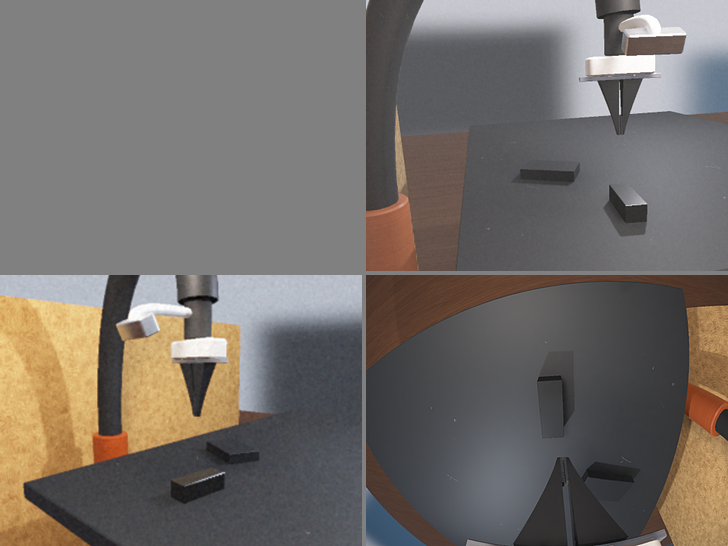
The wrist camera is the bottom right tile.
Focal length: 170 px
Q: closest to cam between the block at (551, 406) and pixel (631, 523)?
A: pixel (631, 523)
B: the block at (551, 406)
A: B
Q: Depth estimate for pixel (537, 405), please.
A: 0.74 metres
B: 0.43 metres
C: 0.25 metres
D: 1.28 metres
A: C
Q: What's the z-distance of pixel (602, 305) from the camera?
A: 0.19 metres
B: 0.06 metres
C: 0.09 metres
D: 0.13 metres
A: A
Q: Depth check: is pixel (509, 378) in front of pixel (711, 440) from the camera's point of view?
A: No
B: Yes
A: B
